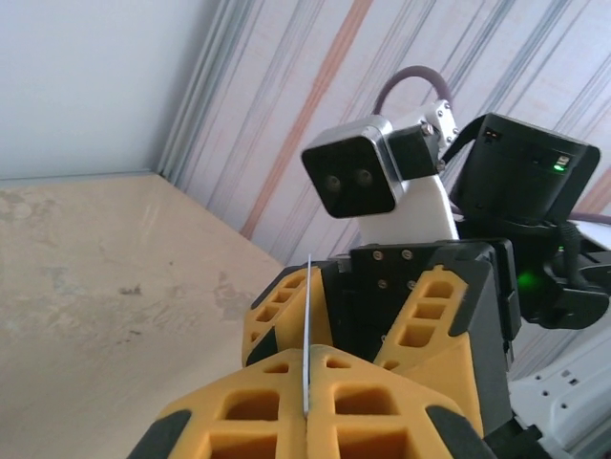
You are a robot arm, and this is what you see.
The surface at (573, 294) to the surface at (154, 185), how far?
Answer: 75.7 centimetres
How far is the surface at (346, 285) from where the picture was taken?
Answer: 19.9 centimetres
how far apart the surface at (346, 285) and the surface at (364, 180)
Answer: 5.9 centimetres
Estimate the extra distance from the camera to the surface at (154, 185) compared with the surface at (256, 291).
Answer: 15.2 centimetres
